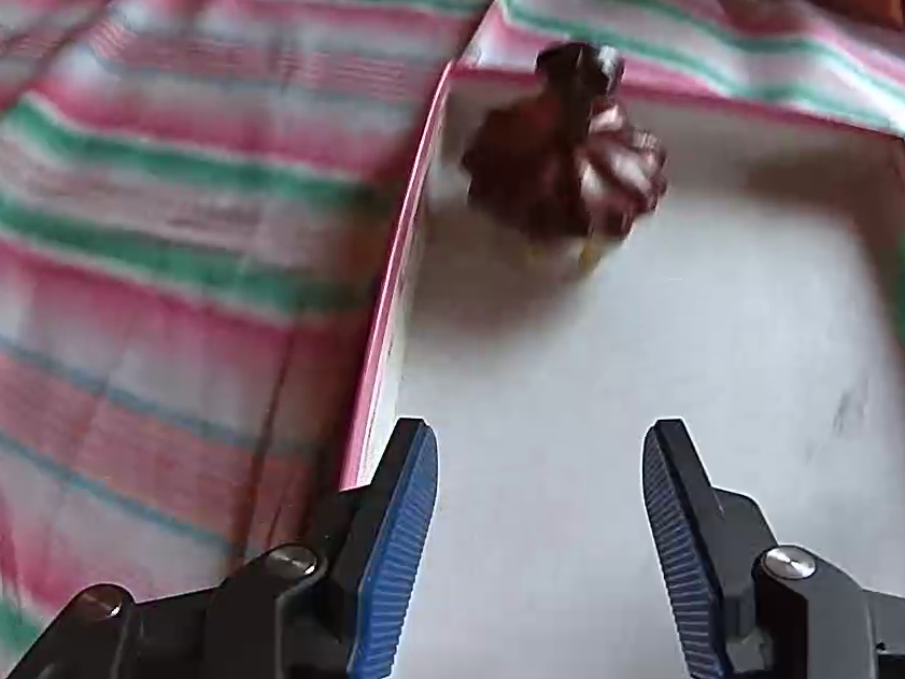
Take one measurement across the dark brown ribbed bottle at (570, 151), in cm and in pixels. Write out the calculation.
True span ≈ 5.5 cm
Edges: (515, 101), (643, 217)
Apparent span = sqrt((643 - 515)^2 + (217 - 101)^2) = 173 px
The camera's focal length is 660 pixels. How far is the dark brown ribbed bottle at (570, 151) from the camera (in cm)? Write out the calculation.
Depth = focal length * true span / apparent span = 660 * 5.5 / 173 = 21.0 cm
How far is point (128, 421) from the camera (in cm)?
16.8
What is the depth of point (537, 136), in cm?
19.8
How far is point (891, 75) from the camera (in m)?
0.332
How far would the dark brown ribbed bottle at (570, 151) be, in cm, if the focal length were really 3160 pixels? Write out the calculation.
Depth = focal length * true span / apparent span = 3160 * 5.5 / 173 = 100.5 cm
